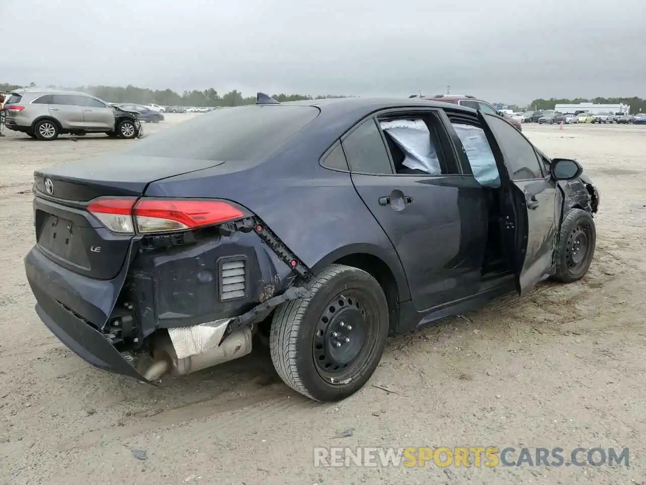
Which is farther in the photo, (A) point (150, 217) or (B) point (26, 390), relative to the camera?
(B) point (26, 390)

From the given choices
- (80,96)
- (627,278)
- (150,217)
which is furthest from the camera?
(80,96)

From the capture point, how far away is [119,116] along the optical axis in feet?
61.8

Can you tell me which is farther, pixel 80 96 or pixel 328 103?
pixel 80 96

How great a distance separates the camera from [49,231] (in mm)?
2912

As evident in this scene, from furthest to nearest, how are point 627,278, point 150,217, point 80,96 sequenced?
point 80,96 → point 627,278 → point 150,217

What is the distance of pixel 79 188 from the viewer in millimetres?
2543

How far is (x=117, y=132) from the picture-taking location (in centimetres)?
1905

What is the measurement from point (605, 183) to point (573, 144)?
41.7ft

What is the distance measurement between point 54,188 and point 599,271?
4.99 m

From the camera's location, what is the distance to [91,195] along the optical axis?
2473 millimetres

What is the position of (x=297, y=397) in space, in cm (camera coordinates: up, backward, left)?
(-91, -303, 15)

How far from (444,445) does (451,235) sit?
140cm

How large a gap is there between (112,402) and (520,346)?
2.72m

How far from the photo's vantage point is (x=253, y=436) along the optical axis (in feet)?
8.75

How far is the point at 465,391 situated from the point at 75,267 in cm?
228

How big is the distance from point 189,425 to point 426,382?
1.42 m

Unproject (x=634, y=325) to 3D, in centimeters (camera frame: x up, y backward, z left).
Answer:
(-64, -400, -240)

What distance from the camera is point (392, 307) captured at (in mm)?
3225

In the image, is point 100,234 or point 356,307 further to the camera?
point 356,307

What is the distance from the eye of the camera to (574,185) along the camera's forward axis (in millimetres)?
4871

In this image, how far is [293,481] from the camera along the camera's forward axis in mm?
2352

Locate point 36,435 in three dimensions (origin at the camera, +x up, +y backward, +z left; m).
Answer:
(-0.99, -2.67, 1.47)
